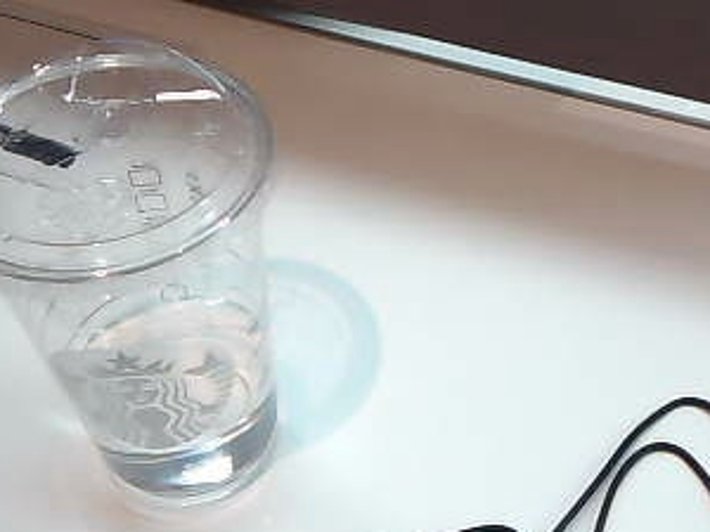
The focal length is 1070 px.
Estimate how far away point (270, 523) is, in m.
0.391
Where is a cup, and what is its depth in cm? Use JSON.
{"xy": [100, 185], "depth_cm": 29.7}
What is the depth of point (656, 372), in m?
0.434
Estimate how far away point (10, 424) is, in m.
0.421
